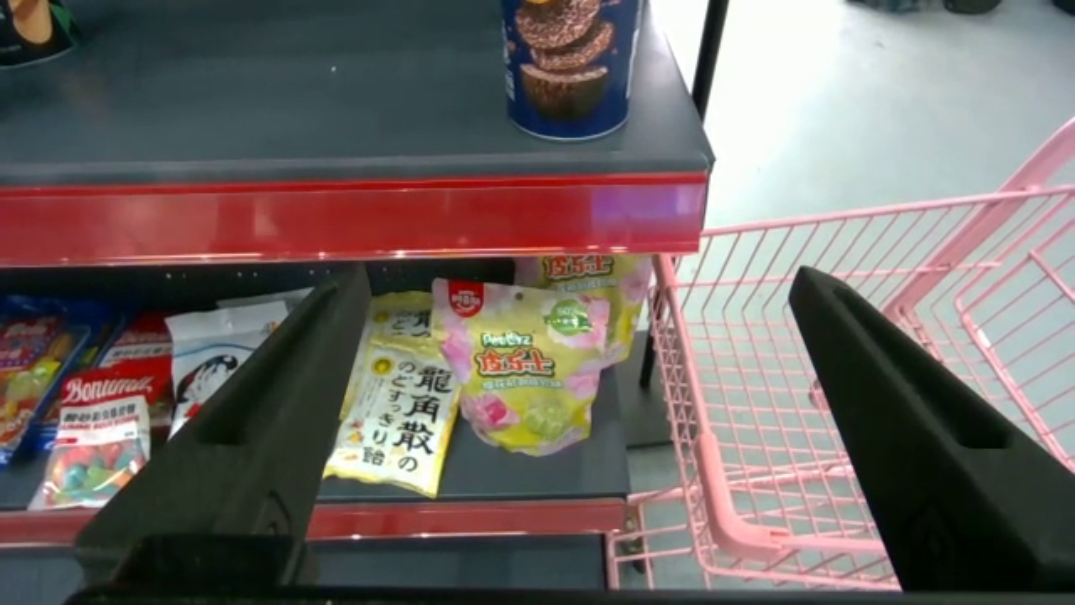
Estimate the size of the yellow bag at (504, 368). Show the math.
Actual size ≈ 15.7 cm
Edge pixels: (446, 363), (598, 377)
Size in the image = √((598 - 446)² + (377 - 363)²) = 153 px
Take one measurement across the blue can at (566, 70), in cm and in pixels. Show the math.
Actual size ≈ 6.0 cm
Edge pixels: (506, 70), (630, 70)
Size in the image = 630 - 506 = 124 px
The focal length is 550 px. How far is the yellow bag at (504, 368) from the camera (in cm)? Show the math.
Distance from the camera = focal length · actual size / size in the image = 550 · 15.7 / 153 = 56.4 cm
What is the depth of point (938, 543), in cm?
7.6
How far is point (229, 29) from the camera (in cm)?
39.5
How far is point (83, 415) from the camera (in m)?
0.63
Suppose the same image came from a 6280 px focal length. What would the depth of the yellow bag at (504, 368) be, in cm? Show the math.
Distance from the camera = focal length · actual size / size in the image = 6280 · 15.7 / 153 = 644.4 cm
